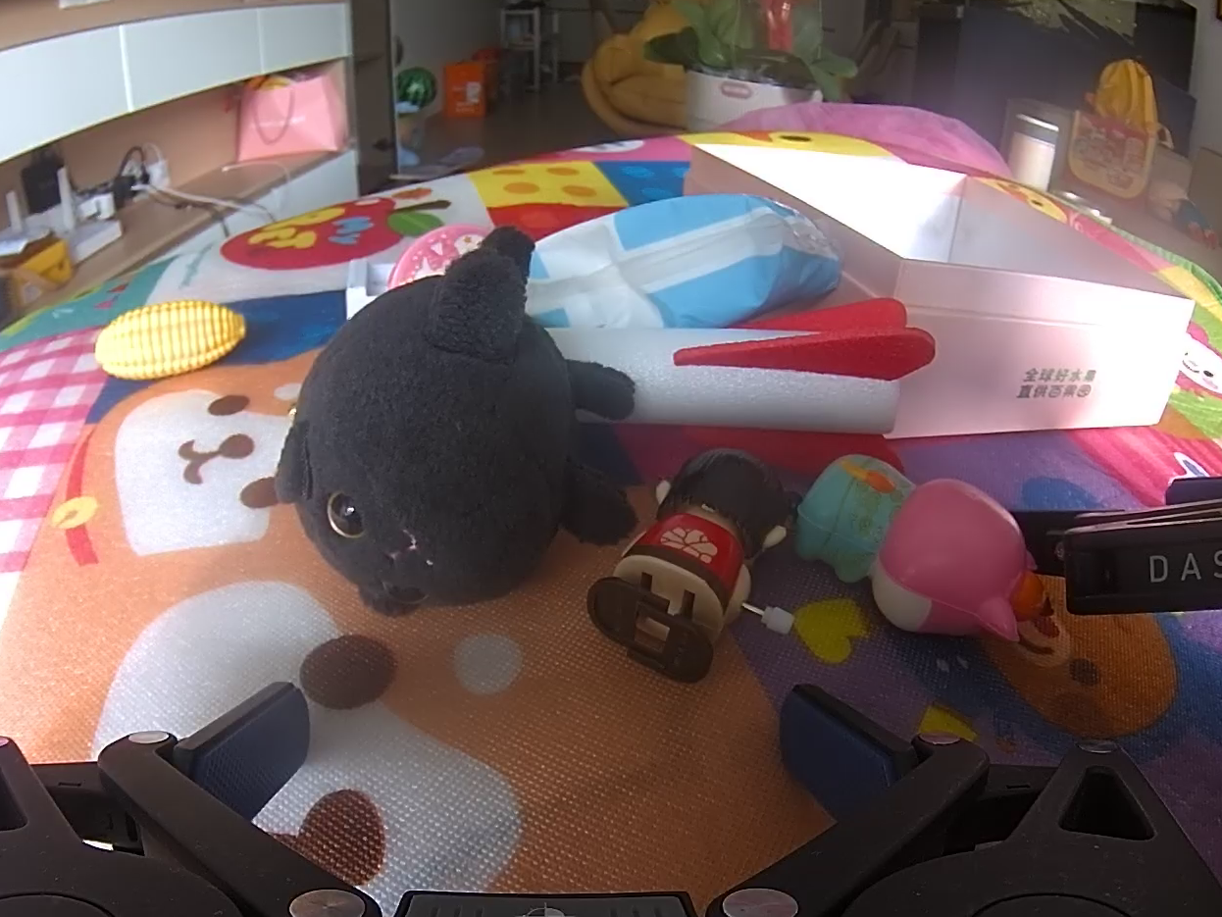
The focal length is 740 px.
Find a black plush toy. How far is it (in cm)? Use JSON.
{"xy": [429, 465], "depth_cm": 14.3}
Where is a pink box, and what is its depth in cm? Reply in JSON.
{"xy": [1049, 328], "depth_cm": 21.9}
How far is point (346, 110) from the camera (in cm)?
202.5
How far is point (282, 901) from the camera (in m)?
0.061
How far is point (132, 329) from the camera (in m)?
0.257
